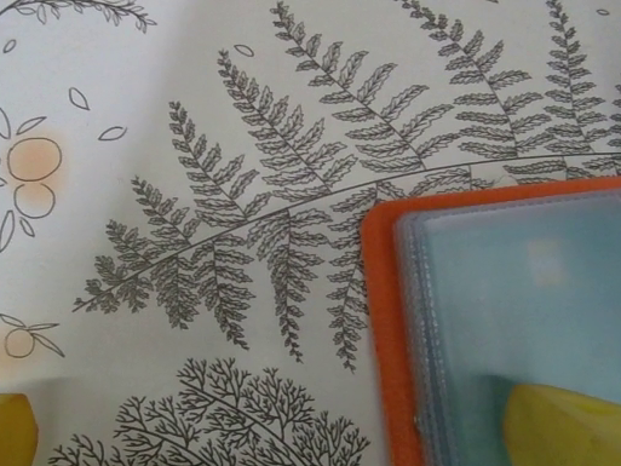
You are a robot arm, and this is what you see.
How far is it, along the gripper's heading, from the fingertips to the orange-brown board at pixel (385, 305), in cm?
2.3 cm
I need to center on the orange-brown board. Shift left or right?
right
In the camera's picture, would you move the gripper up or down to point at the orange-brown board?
up
